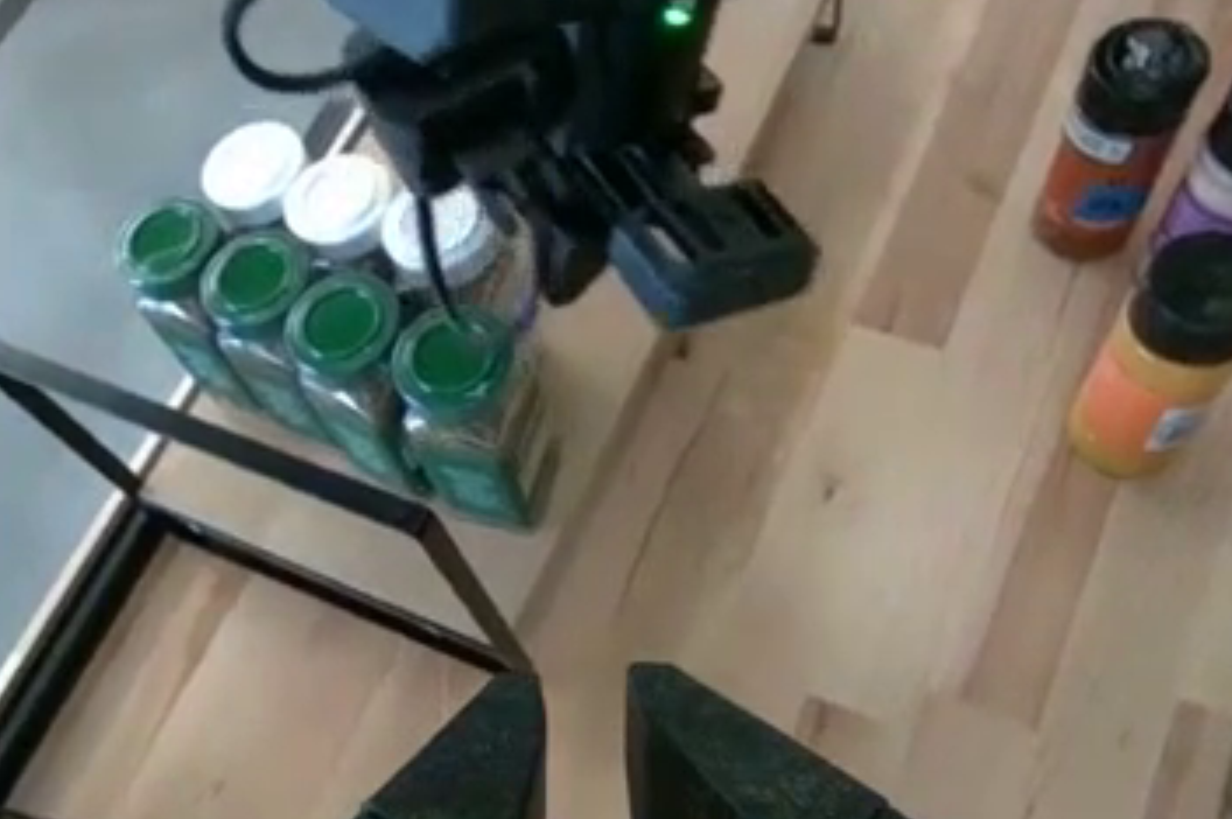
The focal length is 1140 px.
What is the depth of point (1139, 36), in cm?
44.9
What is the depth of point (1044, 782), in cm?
44.4
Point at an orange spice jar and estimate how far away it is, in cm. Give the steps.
Location: (1146, 71)
Opposite edges: (1059, 254), (1168, 23)
Size in pixels = √((1168 − 1059)² + (254 − 23)²) = 255 px
Real size ≈ 10.9 cm
Distance from the camera = focal length × real size ÷ size in pixels = 1140 × 10.9 ÷ 255 = 48.7 cm
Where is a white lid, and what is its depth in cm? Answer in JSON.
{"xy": [253, 166], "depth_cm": 46.3}
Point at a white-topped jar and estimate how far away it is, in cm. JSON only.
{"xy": [484, 246], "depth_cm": 41.9}
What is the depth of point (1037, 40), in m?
0.594
